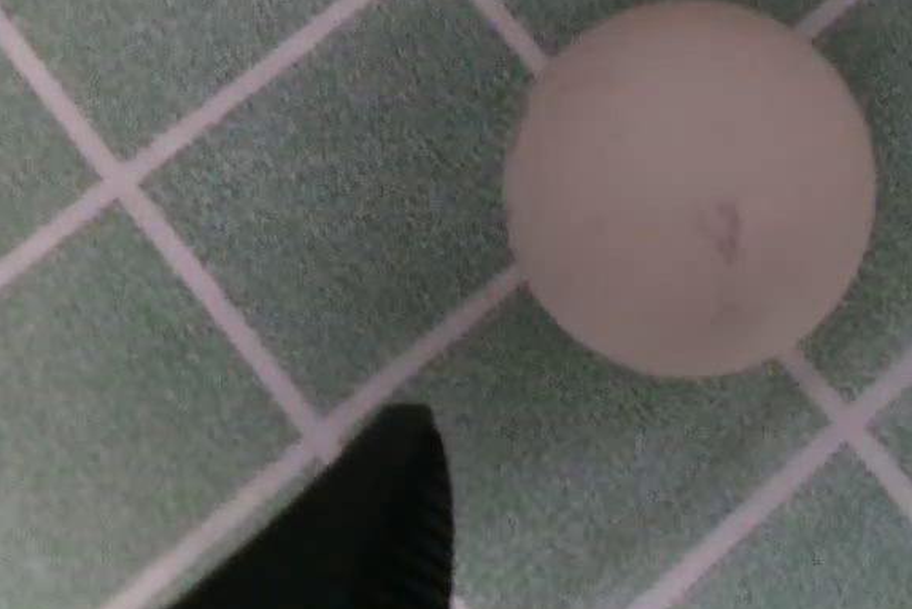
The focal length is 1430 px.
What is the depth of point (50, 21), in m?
0.173
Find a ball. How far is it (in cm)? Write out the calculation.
Position in the image: (691, 175)
Edges: (689, 0), (689, 377)
Size in the image = 377 - 0 = 377 px
Actual size ≈ 3.7 cm
Depth = focal length * actual size / size in the image = 1430 * 3.7 / 377 = 14.0 cm
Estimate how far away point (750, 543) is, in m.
0.160
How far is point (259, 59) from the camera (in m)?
0.172
